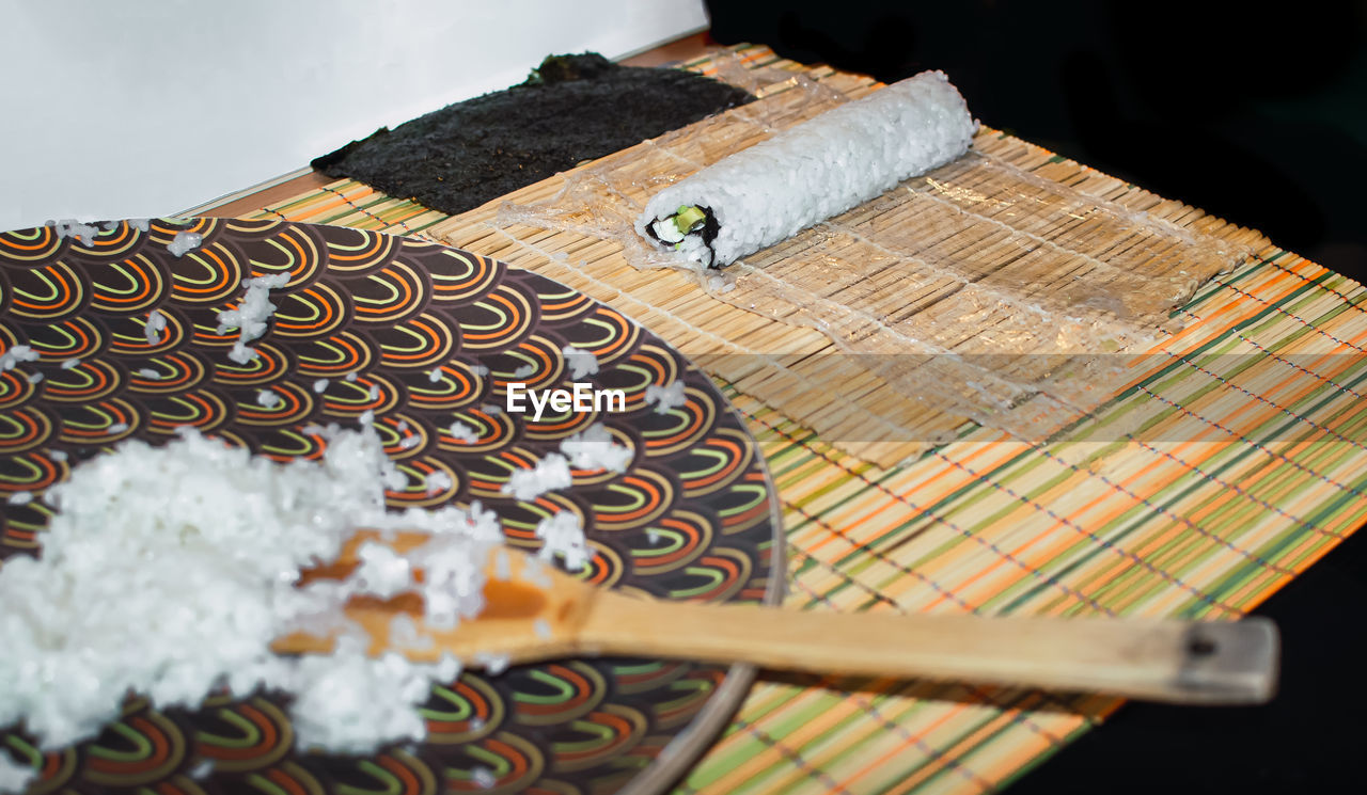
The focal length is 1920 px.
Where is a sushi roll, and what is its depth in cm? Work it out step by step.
Position in the image: (811, 172)
Edges: (647, 238), (967, 107)
Apparent span = √((967 − 647)² + (238 − 107)²) = 346 px
Physical span ≈ 12.9 cm
Depth = focal length × physical span / apparent span = 1920 × 12.9 / 346 = 71.6 cm
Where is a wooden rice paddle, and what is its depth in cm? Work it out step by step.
Position in the image: (828, 635)
Edges: (281, 642), (1272, 669)
Apparent span = √((1272 − 281)² + (669 − 642)²) = 991 px
Physical span ≈ 25.3 cm
Depth = focal length × physical span / apparent span = 1920 × 25.3 / 991 = 49.0 cm
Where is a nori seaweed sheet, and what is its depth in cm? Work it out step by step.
Position in the image: (530, 131)
Edges: (316, 169), (742, 91)
Apparent span = √((742 − 316)² + (169 − 91)²) = 433 px
Physical span ≈ 18.0 cm
Depth = focal length × physical span / apparent span = 1920 × 18.0 / 433 = 79.8 cm
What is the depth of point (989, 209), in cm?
73.3
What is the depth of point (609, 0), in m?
0.987
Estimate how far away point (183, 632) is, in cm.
50.4
